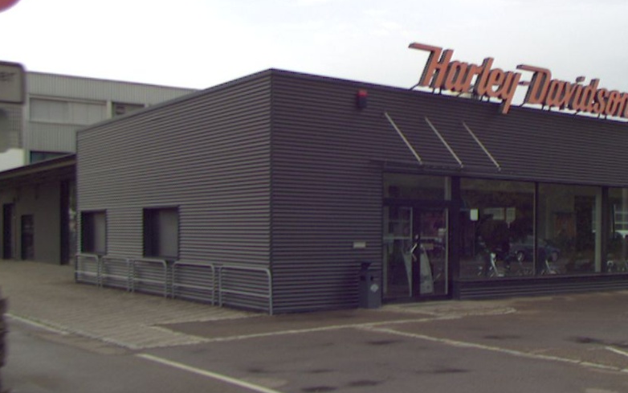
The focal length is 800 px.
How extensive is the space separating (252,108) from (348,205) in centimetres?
258

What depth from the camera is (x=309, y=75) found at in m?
15.1

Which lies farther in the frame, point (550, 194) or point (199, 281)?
point (550, 194)

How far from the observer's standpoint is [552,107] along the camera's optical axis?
62.4ft

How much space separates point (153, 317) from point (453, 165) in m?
6.25

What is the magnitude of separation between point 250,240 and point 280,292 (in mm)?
1212

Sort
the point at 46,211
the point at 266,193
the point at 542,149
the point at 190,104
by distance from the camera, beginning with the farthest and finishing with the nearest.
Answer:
the point at 46,211 → the point at 542,149 → the point at 190,104 → the point at 266,193

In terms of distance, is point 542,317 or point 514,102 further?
point 514,102

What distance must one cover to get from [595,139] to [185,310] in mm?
11318

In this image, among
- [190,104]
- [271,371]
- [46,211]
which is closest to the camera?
[271,371]

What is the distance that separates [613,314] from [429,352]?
620 cm

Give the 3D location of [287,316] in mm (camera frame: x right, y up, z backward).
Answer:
(-471, -2045, -14080)

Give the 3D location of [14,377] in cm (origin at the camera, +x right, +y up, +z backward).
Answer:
(-303, -177, -817)

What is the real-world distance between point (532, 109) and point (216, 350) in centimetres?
1130

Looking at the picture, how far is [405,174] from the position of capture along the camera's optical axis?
1988cm

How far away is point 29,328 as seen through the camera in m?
13.1

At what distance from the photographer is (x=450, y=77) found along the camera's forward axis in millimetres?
16916

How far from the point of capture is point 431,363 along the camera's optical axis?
8.90m

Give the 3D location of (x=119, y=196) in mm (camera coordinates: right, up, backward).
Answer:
(-5100, -19, -21229)

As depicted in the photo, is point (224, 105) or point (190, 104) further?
point (190, 104)

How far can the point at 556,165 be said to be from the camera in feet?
62.6

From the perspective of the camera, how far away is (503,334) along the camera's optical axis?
37.6 feet

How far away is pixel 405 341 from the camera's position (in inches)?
417
